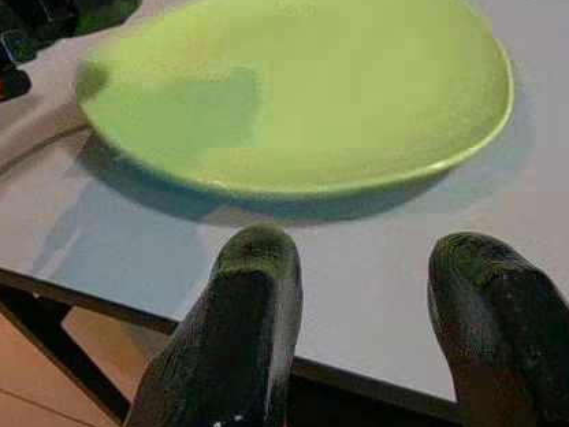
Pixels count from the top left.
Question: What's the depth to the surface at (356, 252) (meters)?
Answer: approximately 0.209 m

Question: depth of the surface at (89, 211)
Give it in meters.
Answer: approximately 0.257 m

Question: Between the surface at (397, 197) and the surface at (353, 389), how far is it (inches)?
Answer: approximately 3.2 in

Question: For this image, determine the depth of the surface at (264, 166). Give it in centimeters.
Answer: approximately 25.1 cm

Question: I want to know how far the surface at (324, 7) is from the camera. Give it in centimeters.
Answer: approximately 33.4 cm

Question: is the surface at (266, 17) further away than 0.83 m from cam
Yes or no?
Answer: no

